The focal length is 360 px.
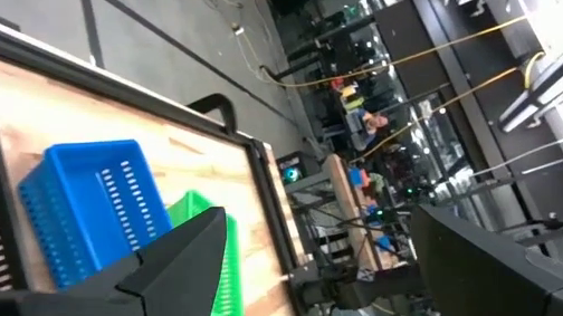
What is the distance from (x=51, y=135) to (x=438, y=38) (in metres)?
4.627

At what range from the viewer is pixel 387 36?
4.353 m

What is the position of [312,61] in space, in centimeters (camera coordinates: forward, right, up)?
(449.9, 38.4, 119.5)

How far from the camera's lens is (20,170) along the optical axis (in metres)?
0.329

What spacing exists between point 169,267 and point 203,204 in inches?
17.82

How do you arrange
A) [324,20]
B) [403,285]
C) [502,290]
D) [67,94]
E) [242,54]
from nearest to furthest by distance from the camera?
[502,290]
[67,94]
[403,285]
[242,54]
[324,20]

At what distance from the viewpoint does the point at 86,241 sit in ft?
0.949

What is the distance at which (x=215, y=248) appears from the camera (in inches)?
3.64

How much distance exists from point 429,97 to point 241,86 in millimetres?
2206

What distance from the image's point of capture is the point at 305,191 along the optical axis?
2.618 meters

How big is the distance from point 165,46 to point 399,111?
9.089ft

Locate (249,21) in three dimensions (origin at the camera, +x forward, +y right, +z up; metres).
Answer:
(4.480, -0.392, 1.689)

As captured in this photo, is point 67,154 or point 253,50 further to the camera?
point 253,50

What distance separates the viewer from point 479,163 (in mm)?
3983

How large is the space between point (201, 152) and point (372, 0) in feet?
14.612

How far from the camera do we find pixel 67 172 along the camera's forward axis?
1.207 ft

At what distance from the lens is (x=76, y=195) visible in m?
0.370

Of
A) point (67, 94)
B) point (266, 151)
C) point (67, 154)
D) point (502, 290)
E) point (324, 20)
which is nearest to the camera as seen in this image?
point (502, 290)

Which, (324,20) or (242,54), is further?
(324,20)

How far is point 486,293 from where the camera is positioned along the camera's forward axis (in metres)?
0.071

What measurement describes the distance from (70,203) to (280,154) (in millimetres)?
3455

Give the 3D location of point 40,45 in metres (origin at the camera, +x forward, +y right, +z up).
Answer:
(0.390, -0.260, 0.122)

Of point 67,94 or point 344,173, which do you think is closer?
point 67,94
